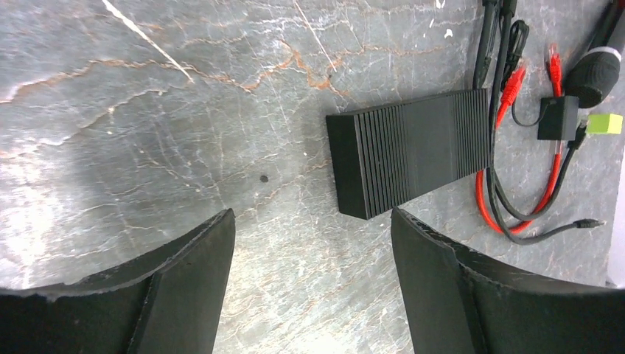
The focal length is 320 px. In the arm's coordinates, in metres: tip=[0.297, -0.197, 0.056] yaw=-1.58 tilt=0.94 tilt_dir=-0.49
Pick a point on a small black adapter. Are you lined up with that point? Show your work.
Small black adapter: pixel (559, 107)
Going straight down, the gripper lands at: (270, 203)
Offset right in the image: about 0.331 m
Offset up in the image: about 0.078 m
Image right, in the arm's axes = (cos(yaw), sin(yaw)) = (cos(-1.58), sin(-1.58)) = (-0.009, -1.000)
Image up, in the arm's axes = (-sin(yaw), cos(yaw)) = (1.000, -0.009)
Move = offset right * image right + offset up * image up = 0.331 * (-0.009, -1.000) + 0.078 * (1.000, -0.009) = (0.075, -0.332) m
Target = tip + move = (0.297, -0.197) + (0.075, -0.332) = (0.372, -0.529) m
Distance to move = sqrt(0.075^2 + (-0.332)^2) = 0.340 m
Lined up (within 0.02 m)? 0.340 >= 0.02, so no
